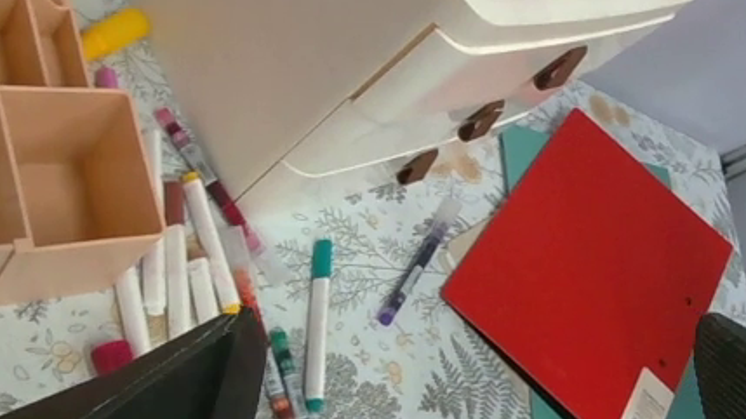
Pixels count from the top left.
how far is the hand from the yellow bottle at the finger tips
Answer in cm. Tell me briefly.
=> My estimate: 43.3 centimeters.
